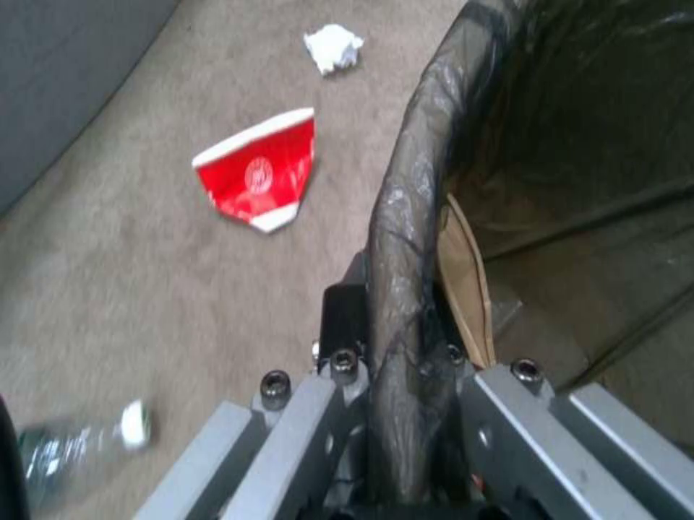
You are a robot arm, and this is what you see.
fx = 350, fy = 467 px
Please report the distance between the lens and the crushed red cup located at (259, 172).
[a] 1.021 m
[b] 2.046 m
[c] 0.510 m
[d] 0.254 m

c

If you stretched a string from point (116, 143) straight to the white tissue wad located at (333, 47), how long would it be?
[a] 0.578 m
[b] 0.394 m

b

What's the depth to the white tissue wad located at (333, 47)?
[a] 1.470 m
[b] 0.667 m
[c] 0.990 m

b

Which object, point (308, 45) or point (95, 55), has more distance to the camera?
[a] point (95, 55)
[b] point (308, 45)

b

